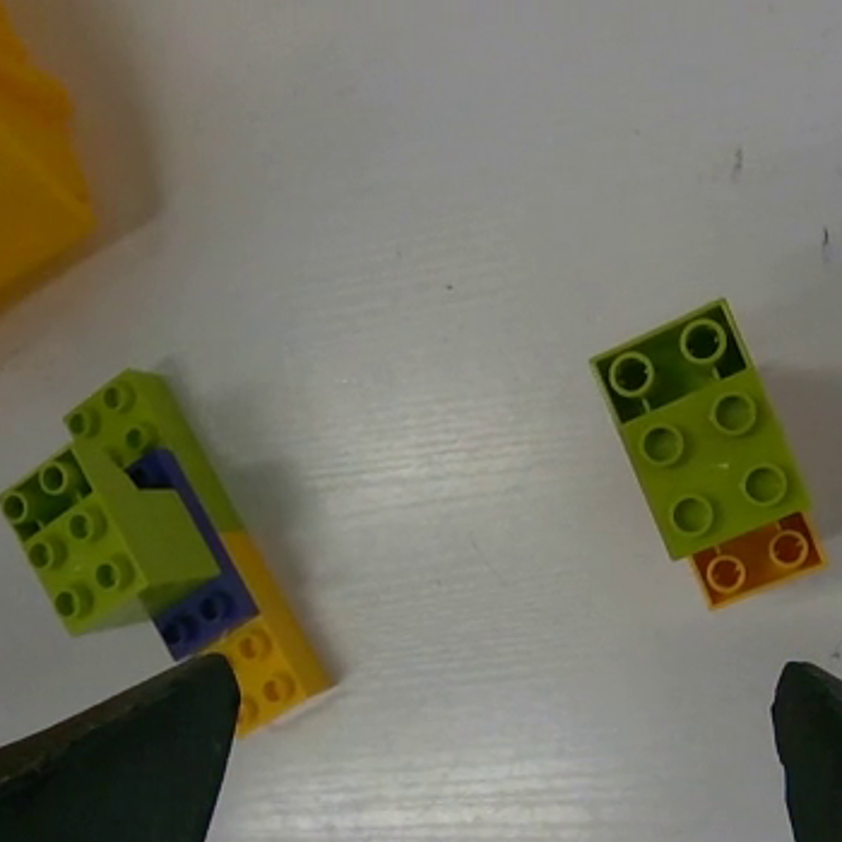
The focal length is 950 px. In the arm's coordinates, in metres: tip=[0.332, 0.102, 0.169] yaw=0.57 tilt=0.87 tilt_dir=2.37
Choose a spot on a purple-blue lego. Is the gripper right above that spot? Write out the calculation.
Purple-blue lego: pixel (217, 607)
Going straight down, the gripper lands at: (648, 608)
Offset right in the image ≈ -0.135 m
Offset up in the image ≈ 0.000 m
Image right, in the arm's axes = (cos(yaw), sin(yaw)) = (cos(0.57), sin(0.57)) = (0.842, 0.540)
Image up, in the arm's axes = (-sin(yaw), cos(yaw)) = (-0.540, 0.842)
Move = offset right × image right + offset up × image up = -0.135 × (0.842, 0.540) + 0.000 × (-0.540, 0.842) = (-0.114, -0.073) m
Goal = tip + move = (0.332, 0.102) + (-0.114, -0.073) = (0.218, 0.029) m
Distance to move = √((-0.114)² + (-0.073)²) = 0.135 m
Lined up (within 0.02 m)? 0.135 ≥ 0.02, so no
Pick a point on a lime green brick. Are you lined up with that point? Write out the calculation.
Lime green brick: pixel (116, 552)
Going straight down, the gripper lands at: (648, 608)
Offset right in the image ≈ -0.142 m
Offset up in the image ≈ 0.017 m
Image right, in the arm's axes = (cos(yaw), sin(yaw)) = (cos(0.57), sin(0.57)) = (0.842, 0.540)
Image up, in the arm's axes = (-sin(yaw), cos(yaw)) = (-0.540, 0.842)
Move = offset right × image right + offset up × image up = -0.142 × (0.842, 0.540) + 0.017 × (-0.540, 0.842) = (-0.129, -0.062) m
Goal = tip + move = (0.332, 0.102) + (-0.129, -0.062) = (0.203, 0.040) m
Distance to move = √((-0.129)² + (-0.062)²) = 0.143 m
Lined up (within 0.02 m)? 0.143 ≥ 0.02, so no
